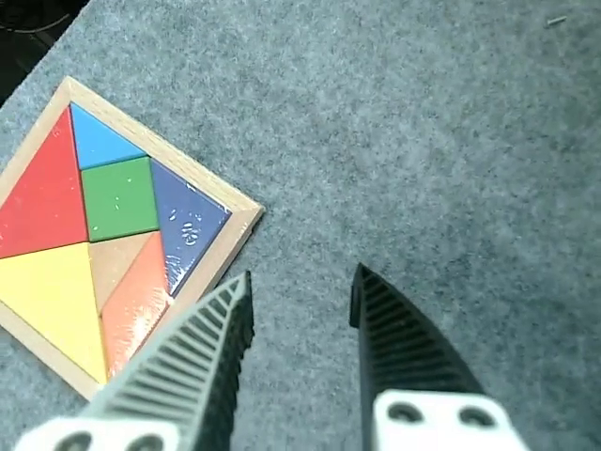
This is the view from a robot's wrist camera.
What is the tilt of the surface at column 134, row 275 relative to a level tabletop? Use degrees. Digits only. 0
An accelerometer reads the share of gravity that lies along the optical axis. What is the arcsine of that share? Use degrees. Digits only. 83
